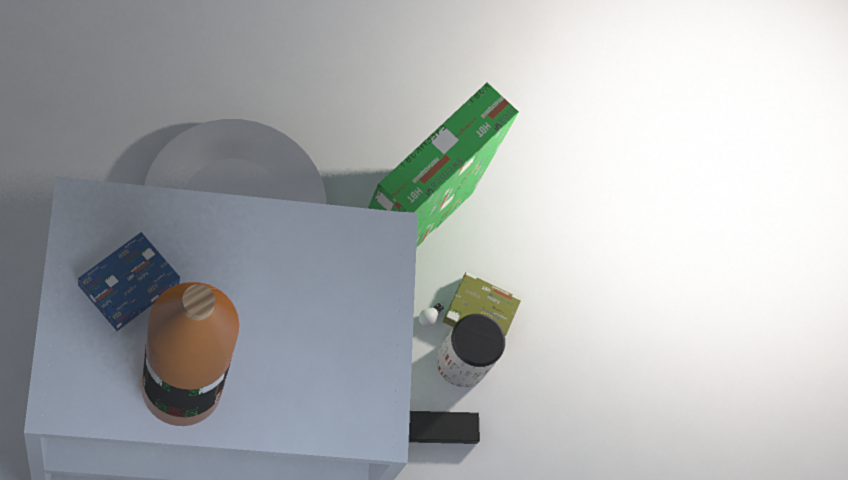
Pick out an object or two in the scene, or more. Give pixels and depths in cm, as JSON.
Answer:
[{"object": "bulb", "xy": [430, 315], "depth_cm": 229.1}]

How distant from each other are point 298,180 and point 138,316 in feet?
1.768

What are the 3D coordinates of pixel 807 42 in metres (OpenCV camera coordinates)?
(0.597, -0.307, 2.588)

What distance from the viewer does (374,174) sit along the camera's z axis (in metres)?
2.375

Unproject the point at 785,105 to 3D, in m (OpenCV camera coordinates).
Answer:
(0.553, -0.206, 2.541)

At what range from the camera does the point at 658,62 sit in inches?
99.44

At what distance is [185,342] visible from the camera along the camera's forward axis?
1575 mm

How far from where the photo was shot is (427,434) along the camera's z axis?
223.7 cm

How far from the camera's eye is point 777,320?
2.413 metres

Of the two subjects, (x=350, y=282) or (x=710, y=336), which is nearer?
(x=350, y=282)

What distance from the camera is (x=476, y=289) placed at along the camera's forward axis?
91.11 inches

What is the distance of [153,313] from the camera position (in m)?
1.602

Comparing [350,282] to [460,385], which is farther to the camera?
[460,385]

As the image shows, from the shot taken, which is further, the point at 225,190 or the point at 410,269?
the point at 225,190

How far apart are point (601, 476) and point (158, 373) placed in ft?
2.717

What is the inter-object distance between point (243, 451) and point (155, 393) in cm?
14.4

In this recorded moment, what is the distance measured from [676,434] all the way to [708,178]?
399mm

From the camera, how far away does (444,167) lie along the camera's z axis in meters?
2.081
